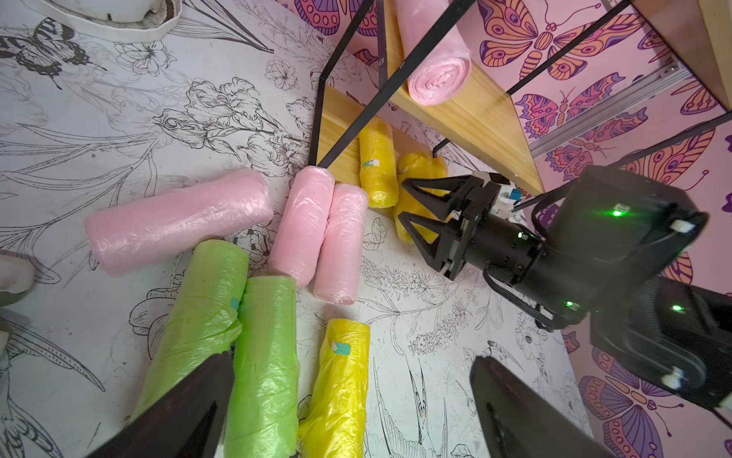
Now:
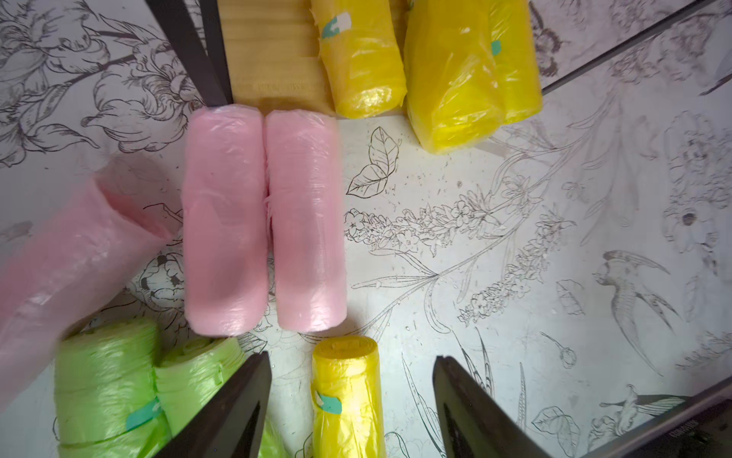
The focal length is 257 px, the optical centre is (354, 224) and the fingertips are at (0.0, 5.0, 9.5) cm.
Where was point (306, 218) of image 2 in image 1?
[348, 236]
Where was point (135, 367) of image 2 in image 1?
[239, 272]
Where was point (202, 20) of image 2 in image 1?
[311, 135]
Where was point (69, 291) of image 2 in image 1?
[229, 215]
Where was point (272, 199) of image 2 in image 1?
[332, 221]
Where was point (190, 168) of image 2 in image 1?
[303, 187]
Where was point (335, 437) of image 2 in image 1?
[341, 372]
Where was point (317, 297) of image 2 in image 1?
[346, 279]
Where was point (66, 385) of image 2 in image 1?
[206, 258]
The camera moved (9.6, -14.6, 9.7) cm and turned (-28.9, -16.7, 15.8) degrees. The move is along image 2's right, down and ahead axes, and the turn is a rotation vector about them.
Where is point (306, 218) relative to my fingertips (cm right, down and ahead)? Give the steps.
Match in image 1: (348, 236)
Lens distortion: small
Corrected for the turn = (348, 236) rotated by (28.9, 16.7, -15.8) degrees = (413, 86)
Parallax in y = 86 − 218 = -132 px
Pixels from centre = 86 − 224 = -138 px
Depth = (focal length × move down − pixels from centre × move ahead) / parallax = (257 × (-14.6) − (-138) × 9.7) / (-132) = (-3752.2 − (-1338.6)) / (-132) = -2413.6 / (-132) = 18.3 cm
Right of the camera = (x − centre x) × depth / focal length = (306 − 354) × 18.3 / 257 = -3.4 cm
Down from the camera = (y − centre y) × depth / focal length = (218 − 224) × 18.3 / 257 = -0.4 cm
Offset = (right, down, depth) − fingertips = (-3.4, -0.4, 18.3) − (0.0, 5.0, 9.5) = (-3.4, -5.4, 8.8) cm
Between the fingers? no
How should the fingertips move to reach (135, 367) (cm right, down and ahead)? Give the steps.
Match in image 1: (239, 272)
Lens distortion: small
Corrected for the turn = (239, 272) rotated by (28.9, 16.7, -15.8) degrees = (319, 159)
Parallax in y = 159 − 367 = -208 px
Pixels from centre = 159 − 224 = -65 px
Depth = (focal length × move down − pixels from centre × move ahead) / parallax = (257 × (-14.6) − (-65) × 9.7) / (-208) = (-3752.2 − (-630.5)) / (-208) = -3121.7 / (-208) = 15.0 cm
Right of the camera ≈ -12.8 cm
Down from the camera ≈ 7.9 cm
Offset = (right, down, depth) − fingertips = (-12.8, 7.9, 15.0) − (0.0, 5.0, 9.5) = (-12.8, 2.9, 5.5) cm
Between the fingers? no
